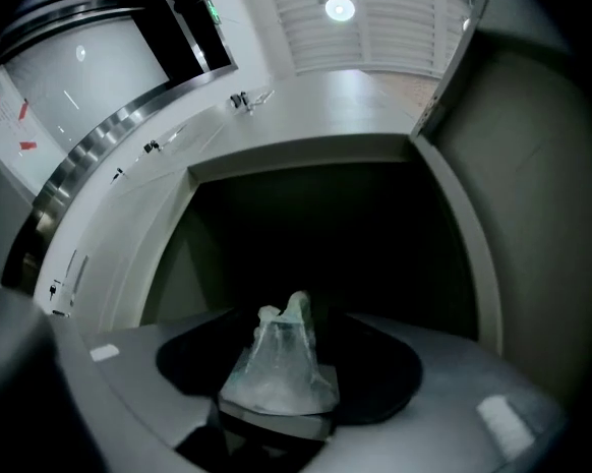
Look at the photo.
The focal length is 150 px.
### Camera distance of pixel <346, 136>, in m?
0.119 m

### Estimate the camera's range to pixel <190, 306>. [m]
0.166 m

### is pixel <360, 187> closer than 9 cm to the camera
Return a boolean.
false

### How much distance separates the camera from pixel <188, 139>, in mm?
238 mm

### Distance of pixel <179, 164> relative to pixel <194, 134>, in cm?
13.2 cm

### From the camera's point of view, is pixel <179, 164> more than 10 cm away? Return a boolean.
true

